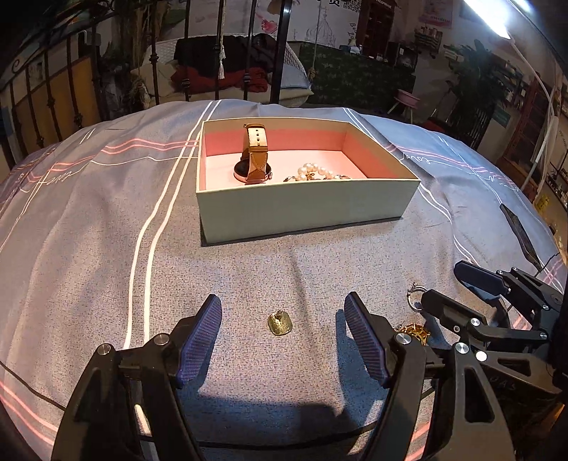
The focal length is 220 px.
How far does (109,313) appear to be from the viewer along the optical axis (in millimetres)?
103

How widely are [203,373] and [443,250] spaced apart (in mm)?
225

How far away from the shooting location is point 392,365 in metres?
0.061

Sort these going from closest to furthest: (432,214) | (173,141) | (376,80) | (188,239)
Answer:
(188,239)
(432,214)
(173,141)
(376,80)

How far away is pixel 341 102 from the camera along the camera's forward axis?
2148 millimetres

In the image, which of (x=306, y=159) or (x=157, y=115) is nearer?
(x=306, y=159)

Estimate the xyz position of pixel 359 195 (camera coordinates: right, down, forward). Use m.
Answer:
(0.061, -0.036, 0.167)

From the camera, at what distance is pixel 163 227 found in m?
0.156

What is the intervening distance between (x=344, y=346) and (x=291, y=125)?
25.1 centimetres

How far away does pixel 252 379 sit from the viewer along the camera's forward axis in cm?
9.7

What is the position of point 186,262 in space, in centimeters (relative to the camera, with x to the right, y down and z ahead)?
(-6.7, 1.6, 14.1)

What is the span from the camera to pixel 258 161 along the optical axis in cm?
18.9

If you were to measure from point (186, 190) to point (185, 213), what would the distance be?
0.115 feet

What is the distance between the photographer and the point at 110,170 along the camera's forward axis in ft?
0.660

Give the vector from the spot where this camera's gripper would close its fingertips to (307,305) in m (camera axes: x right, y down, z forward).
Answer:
(0.015, 0.007, 0.001)

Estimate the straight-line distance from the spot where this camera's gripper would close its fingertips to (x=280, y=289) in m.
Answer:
0.009

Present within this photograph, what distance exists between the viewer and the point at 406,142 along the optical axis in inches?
14.30

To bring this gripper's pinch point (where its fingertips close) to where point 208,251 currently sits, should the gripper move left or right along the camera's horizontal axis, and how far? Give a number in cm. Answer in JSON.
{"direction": "left", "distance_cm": 5.5}

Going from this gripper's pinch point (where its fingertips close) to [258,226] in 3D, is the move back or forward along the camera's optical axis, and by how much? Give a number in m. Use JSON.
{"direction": "forward", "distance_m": 0.030}

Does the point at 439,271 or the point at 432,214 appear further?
the point at 432,214

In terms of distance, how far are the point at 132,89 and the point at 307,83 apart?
1101 mm

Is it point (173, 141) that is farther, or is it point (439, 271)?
point (173, 141)

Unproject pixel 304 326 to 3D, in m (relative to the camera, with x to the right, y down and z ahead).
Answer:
(0.012, 0.053, 0.124)

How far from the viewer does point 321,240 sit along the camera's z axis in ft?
0.567

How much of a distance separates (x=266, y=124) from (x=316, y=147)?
80mm

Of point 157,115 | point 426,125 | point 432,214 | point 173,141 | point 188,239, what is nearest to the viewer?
point 188,239

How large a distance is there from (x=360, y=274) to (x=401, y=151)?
0.929 ft
